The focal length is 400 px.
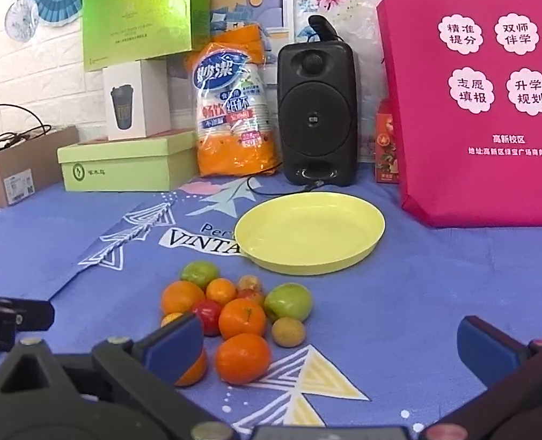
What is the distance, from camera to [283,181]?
687 millimetres

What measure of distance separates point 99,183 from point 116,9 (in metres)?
0.344

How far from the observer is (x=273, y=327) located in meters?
0.321

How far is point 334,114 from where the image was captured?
0.592 metres

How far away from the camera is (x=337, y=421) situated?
0.773ft

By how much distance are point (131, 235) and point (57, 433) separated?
51.6 cm

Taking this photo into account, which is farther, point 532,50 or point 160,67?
point 160,67

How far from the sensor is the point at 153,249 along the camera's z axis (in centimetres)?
50.1

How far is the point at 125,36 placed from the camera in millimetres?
681

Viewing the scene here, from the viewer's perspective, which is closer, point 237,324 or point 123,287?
point 237,324

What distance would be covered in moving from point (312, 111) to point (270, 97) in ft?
0.522

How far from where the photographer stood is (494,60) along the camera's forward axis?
0.480m

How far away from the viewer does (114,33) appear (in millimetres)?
688

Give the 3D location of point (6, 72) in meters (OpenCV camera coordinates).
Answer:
(-0.772, -0.410, 0.899)

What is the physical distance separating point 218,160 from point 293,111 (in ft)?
0.557

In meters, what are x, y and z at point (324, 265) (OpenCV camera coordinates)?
(0.056, 0.047, 0.413)

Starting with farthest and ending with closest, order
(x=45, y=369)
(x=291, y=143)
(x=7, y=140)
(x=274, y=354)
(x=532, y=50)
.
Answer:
(x=7, y=140), (x=291, y=143), (x=532, y=50), (x=274, y=354), (x=45, y=369)
